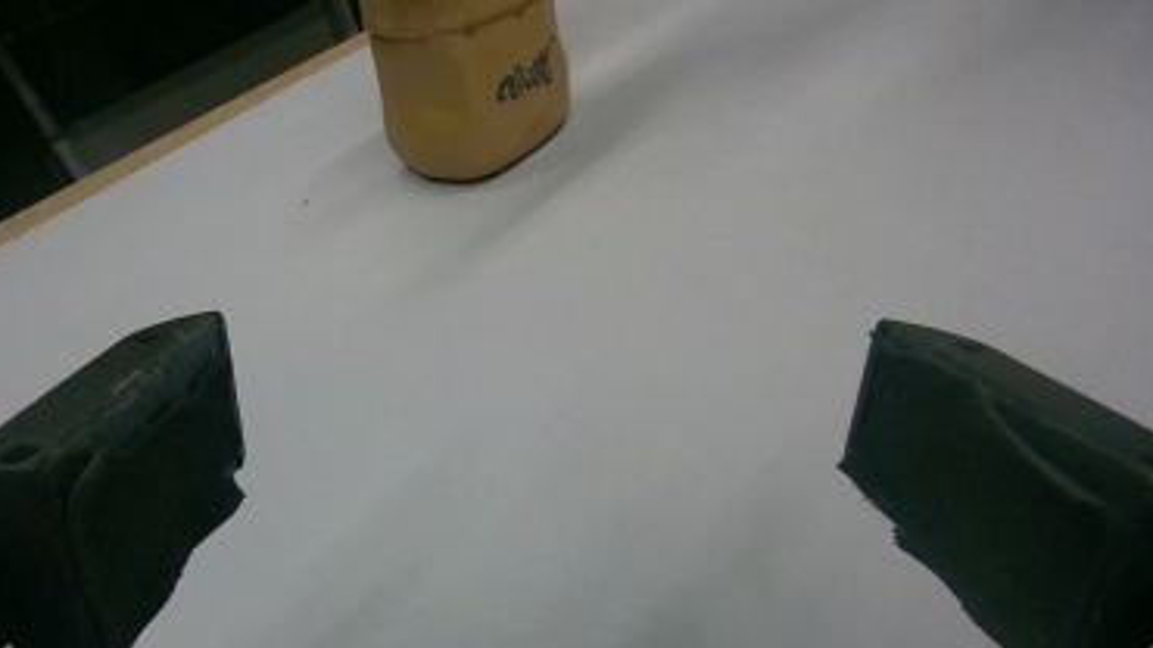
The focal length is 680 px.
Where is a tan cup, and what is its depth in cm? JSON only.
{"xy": [468, 54], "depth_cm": 25.1}
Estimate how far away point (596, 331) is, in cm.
20.4
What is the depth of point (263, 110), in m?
0.413
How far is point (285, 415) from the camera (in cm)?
20.9
